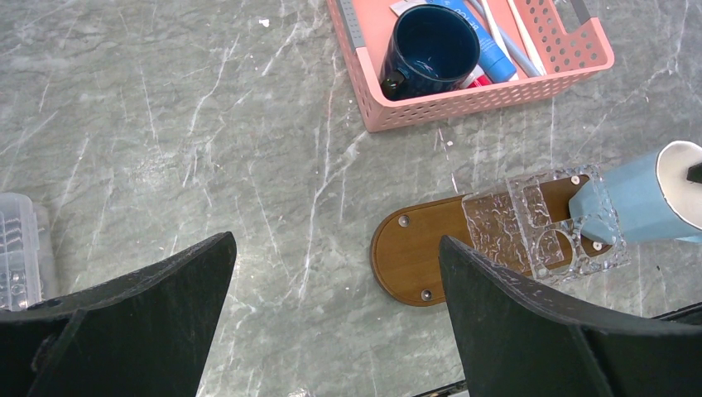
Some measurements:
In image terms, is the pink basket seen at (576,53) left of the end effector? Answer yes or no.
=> no
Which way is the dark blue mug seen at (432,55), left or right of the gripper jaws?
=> right
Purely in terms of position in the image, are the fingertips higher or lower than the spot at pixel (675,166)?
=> lower
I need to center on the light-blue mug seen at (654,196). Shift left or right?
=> right
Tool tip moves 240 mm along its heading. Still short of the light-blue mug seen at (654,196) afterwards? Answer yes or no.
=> no
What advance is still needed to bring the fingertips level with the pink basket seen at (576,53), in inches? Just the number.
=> 13.1
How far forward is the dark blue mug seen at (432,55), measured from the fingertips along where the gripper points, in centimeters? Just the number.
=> 31.4
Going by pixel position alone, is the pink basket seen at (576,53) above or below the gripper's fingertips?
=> above
